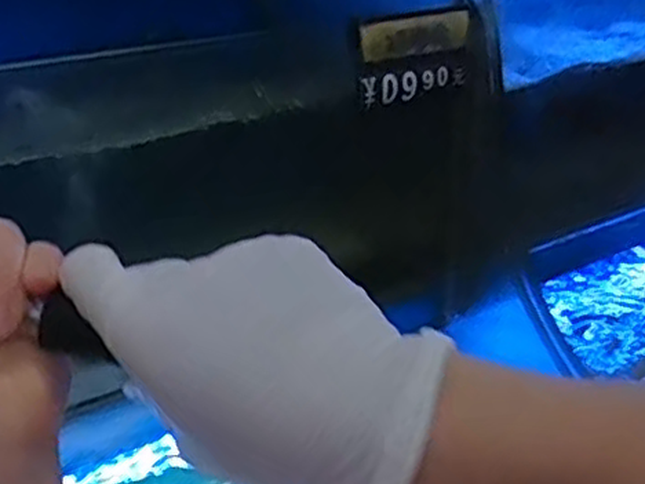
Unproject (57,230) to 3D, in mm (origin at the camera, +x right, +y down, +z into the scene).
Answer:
(-218, -9, 646)

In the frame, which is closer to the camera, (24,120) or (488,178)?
(24,120)

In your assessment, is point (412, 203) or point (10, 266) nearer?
point (10, 266)

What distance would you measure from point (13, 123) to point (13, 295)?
384mm

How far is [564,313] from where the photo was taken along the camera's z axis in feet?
3.49

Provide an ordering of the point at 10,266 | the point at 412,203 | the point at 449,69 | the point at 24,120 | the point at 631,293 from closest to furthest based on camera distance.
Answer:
1. the point at 10,266
2. the point at 24,120
3. the point at 449,69
4. the point at 412,203
5. the point at 631,293

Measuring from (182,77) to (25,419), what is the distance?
1.382 ft

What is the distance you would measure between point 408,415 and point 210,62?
481 millimetres

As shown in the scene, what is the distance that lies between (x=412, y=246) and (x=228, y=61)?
27.3cm

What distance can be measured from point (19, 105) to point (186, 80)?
13.5 centimetres

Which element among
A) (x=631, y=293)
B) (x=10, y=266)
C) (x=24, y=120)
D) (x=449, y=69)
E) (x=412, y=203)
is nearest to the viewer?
(x=10, y=266)

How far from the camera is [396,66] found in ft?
2.15

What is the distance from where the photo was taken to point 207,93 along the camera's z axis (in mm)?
624

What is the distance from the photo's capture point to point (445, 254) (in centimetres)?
79.1

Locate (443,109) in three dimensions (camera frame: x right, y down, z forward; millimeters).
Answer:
(108, -118, 715)

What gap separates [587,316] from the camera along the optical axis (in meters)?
1.04

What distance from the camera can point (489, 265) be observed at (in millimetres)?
775

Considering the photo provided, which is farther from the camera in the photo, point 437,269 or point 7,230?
point 437,269

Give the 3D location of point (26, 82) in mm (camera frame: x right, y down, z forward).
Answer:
(-245, -133, 654)

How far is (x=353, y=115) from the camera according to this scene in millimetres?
757

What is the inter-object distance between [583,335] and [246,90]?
0.60 m

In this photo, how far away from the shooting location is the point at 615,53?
2.602ft

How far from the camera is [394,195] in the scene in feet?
2.57
